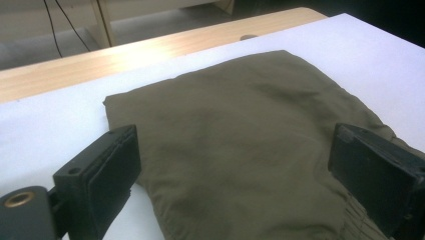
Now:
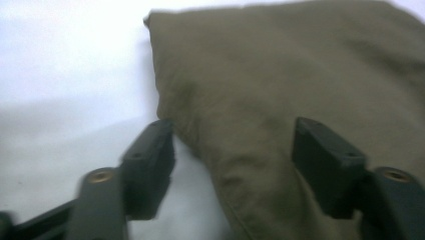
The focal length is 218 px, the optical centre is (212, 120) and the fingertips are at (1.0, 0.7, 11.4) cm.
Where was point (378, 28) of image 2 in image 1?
[276, 73]
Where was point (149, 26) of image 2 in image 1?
[106, 106]
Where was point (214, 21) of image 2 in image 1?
[150, 94]
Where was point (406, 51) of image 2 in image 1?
[296, 86]
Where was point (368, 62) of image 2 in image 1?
[272, 97]
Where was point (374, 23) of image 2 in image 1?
[273, 70]
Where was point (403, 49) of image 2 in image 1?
[294, 85]
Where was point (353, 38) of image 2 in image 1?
[258, 83]
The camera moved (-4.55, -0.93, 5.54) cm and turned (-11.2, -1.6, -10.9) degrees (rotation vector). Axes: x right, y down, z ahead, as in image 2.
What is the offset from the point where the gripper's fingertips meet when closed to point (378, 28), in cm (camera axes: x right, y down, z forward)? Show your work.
Same point in image 1: (276, 73)
Lens distortion: small
Corrected for the turn = (276, 73) rotated by (11.2, 1.6, 10.9) degrees = (299, 40)
Disparity in x = 299 - 378 = -79 px
Pixels from centre = 299 - 212 = 87 px
Depth = (focal length * move right - pixels from centre * move ahead) / disparity = (218 * (-4.55) - 87 * 5.54) / (-79) = (-991.9 - 481.98) / (-79) = -1473.88 / (-79) = 18.7 cm
Right of the camera = (x - centre x) * depth / focal length = (378 - 212) * 18.7 / 218 = 14.2 cm
Down from the camera = (y - centre y) * depth / focal length = (28 - 120) * 18.7 / 218 = -7.9 cm
From the fingertips = (right, down, depth) - fingertips = (14.2, -7.9, 18.7) - (1.0, 0.7, 11.4) = (13.2, -8.6, 7.3) cm
Between the fingers? no
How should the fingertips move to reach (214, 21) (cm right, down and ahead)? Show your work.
Same point in image 1: (150, 94)
Lens distortion: small
Corrected for the turn = (150, 94) rotated by (11.2, 1.6, 10.9) degrees = (164, 38)
Disparity in x = 164 - 214 = -50 px
Pixels from centre = 164 - 212 = -48 px
Depth = (focal length * move right - pixels from centre * move ahead) / disparity = (218 * (-4.55) - (-48) * 5.54) / (-50) = (-991.9 - (-265.92)) / (-50) = -725.98 / (-50) = 14.5 cm
Right of the camera = (x - centre x) * depth / focal length = (214 - 212) * 14.5 / 218 = 0.1 cm
Down from the camera = (y - centre y) * depth / focal length = (21 - 120) * 14.5 / 218 = -6.6 cm
From the fingertips = (right, down, depth) - fingertips = (0.1, -6.6, 14.5) - (1.0, 0.7, 11.4) = (-0.9, -7.3, 3.1) cm
Between the fingers? no
